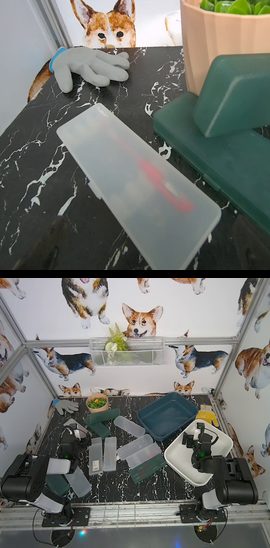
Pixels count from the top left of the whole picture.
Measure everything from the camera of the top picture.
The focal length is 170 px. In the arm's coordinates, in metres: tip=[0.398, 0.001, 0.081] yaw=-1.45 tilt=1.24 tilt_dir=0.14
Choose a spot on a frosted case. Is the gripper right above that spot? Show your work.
Frosted case: at (137, 187)
Spot straight below the gripper: (156, 246)
Error right in the image ≈ -0.017 m
Error up in the image ≈ 0.044 m
Image right, in the arm's axes = (cos(yaw), sin(yaw)) = (cos(-1.45), sin(-1.45)) = (0.121, -0.993)
Image up, in the arm's axes = (-sin(yaw), cos(yaw)) = (0.993, 0.121)
Move = error right × image right + error up × image up = -0.017 × (0.121, -0.993) + 0.044 × (0.993, 0.121) = (0.042, 0.022) m
Goal = tip + move = (0.398, 0.001) + (0.042, 0.022) = (0.440, 0.023) m
Length of the move = √(0.042² + 0.022²) = 0.047 m
Lined up (within 0.02 m)? 0.047 ≥ 0.02, so no
